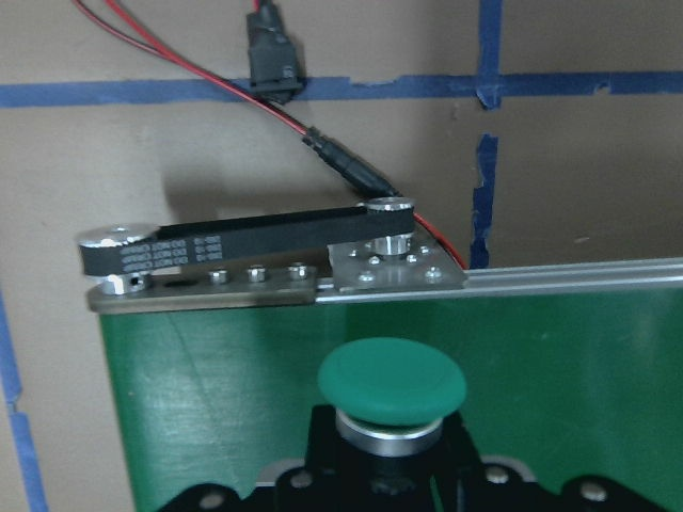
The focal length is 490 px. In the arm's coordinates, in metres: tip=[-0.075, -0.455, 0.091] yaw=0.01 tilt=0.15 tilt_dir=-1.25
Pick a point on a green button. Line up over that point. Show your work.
Green button: at (385, 381)
Where the gripper would land: (360, 321)
Gap right in the image ≈ -0.002 m
Gap up in the image ≈ 0.029 m, after correcting for the viewing angle (in raw pixels, the point is below the landing spot)
Image right, in the arm's axes = (cos(yaw), sin(yaw)) = (cos(0.01), sin(0.01)) = (1.000, 0.010)
Image up, in the arm's axes = (-sin(yaw), cos(yaw)) = (-0.010, 1.000)
Move = gap right · image right + gap up · image up = -0.002 · (1.000, 0.010) + 0.029 · (-0.010, 1.000) = (-0.002, 0.029) m
Goal = tip + move = (-0.075, -0.455) + (-0.002, 0.029) = (-0.077, -0.426) m
Length of the move = √((-0.002)² + 0.029²) = 0.029 m
Lined up before the move (within 0.02 m)? 0.029 ≥ 0.02, so no
